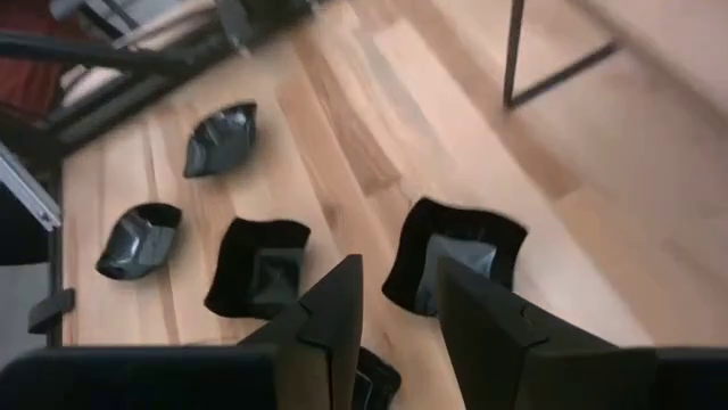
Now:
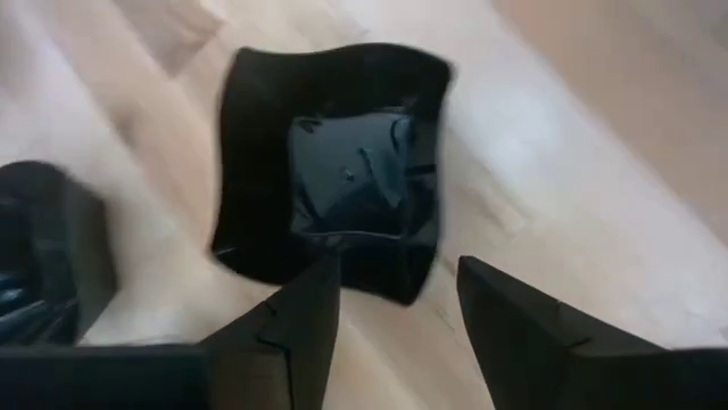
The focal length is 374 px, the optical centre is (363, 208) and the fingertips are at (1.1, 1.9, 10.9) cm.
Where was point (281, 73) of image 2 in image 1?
[438, 213]
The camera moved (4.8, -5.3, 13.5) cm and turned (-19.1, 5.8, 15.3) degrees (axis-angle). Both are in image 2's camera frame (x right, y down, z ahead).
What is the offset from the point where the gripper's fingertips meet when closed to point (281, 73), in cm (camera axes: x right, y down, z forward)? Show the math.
In image 1: (438, 213)
Lens distortion: small
Corrected for the turn = (438, 213) rotated by (19.1, -5.8, -15.3) degrees = (384, 70)
Shift in x = 384 - 281 = 103 px
Pixels from centre = 384 - 363 = 21 px
Depth = (focal length * move right - pixels from centre * move ahead) / shift = (374 * 4.8 - 21 * 13.5) / 103 = (1795.2 - 283.5) / 103 = 1511.7 / 103 = 14.7 cm
Right of the camera = (x - centre x) * depth / focal length = (281 - 363) * 14.7 / 374 = -3.2 cm
Down from the camera = (y - centre y) * depth / focal length = (73 - 208) * 14.7 / 374 = -5.3 cm
From the fingertips = (right, down, depth) - fingertips = (-3.2, -5.3, 14.7) - (1.1, 1.9, 10.9) = (-4.3, -7.2, 3.8) cm
Between the fingers? no
